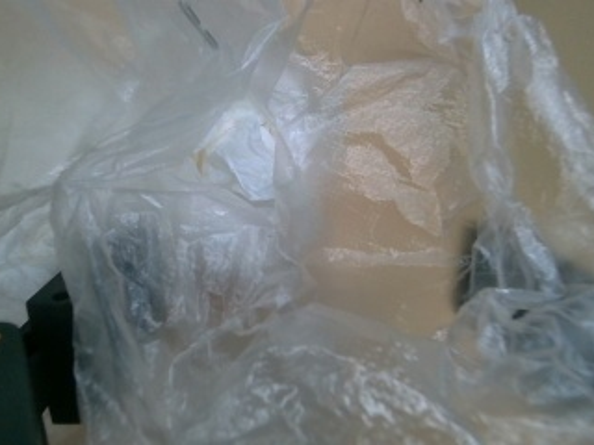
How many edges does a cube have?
A cube has 12 edges.
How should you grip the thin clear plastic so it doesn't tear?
Pinch a fold gently
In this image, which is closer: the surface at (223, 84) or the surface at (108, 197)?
The surface at (108, 197).
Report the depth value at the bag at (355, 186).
0.196 m.
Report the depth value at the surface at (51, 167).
0.163 m.
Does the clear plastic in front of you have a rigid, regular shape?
No, it is loose and crumpled into an irregular shape.
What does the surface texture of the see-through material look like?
It is wrinkled and creased, with shiny highlights along the folds.
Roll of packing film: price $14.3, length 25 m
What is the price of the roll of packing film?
The roll of packing film costs $14.3.
